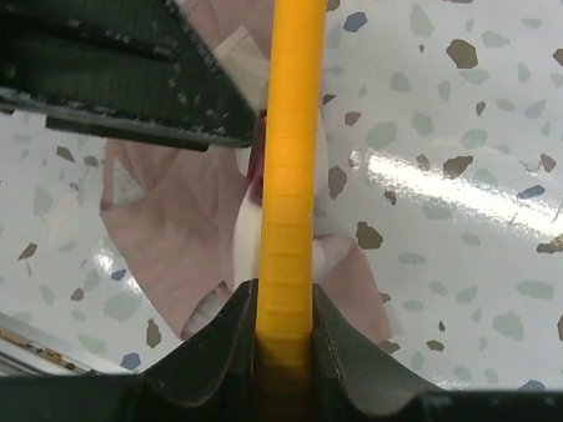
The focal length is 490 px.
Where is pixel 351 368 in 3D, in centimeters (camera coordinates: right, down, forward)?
(1.2, 2.7, 8.3)

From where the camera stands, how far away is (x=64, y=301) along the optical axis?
0.349m

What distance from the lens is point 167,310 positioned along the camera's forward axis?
12.33 inches

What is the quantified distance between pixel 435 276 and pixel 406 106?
108 mm

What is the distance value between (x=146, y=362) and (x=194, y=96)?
0.234 metres

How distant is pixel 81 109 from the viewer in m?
0.141

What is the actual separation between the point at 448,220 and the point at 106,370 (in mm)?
251

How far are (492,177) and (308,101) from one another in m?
0.230

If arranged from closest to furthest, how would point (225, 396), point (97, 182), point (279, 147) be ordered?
point (225, 396) < point (279, 147) < point (97, 182)

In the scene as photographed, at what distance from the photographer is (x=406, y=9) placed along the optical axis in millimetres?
318

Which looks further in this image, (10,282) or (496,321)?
(10,282)

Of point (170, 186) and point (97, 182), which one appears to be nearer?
point (170, 186)

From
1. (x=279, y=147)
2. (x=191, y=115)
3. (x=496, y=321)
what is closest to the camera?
(x=279, y=147)

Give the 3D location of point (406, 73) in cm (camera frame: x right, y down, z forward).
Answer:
(7.9, -8.7, 31.4)

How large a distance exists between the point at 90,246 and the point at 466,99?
0.271 metres

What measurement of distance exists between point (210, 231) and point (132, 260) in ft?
0.177

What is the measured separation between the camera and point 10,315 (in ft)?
1.173

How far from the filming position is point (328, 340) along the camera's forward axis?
0.097 metres

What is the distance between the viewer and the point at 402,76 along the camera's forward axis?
314 mm

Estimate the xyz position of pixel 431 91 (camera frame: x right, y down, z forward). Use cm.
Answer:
(9.4, -7.5, 31.0)

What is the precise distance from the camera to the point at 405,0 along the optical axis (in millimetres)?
318

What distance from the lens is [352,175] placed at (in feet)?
1.035

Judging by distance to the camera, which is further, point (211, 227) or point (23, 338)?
point (23, 338)
